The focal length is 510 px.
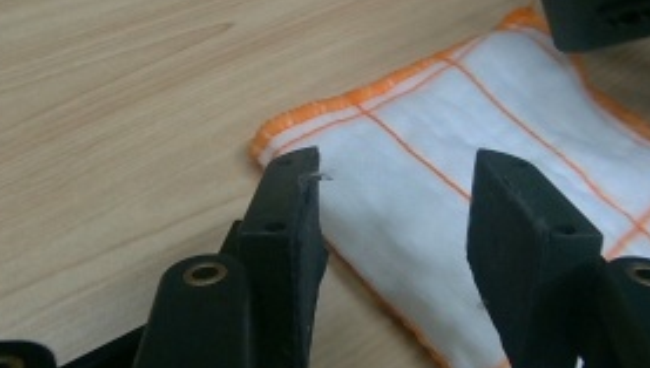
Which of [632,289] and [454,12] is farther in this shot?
[454,12]

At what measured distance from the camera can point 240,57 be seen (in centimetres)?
19.5

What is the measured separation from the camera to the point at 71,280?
0.465 feet

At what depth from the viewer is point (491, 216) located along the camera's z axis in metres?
0.090

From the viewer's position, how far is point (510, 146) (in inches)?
6.61

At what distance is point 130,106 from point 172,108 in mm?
14

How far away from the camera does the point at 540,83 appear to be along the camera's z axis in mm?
193

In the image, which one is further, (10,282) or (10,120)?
(10,120)

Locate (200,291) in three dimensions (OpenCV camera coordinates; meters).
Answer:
(-0.016, 0.014, 0.067)

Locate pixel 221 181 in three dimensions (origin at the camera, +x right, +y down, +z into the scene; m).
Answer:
(-0.032, -0.001, 0.164)

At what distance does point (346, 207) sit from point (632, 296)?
91 millimetres

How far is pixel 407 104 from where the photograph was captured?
0.177 metres

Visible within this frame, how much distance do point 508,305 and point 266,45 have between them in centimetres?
14.9

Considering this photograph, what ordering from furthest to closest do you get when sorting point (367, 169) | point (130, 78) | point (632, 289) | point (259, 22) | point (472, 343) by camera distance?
point (259, 22)
point (130, 78)
point (367, 169)
point (472, 343)
point (632, 289)

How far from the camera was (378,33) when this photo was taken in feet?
0.694

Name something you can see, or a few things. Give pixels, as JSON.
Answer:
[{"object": "cloth", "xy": [557, 188]}]

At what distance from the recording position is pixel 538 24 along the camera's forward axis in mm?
216

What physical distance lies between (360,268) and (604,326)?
0.277 ft
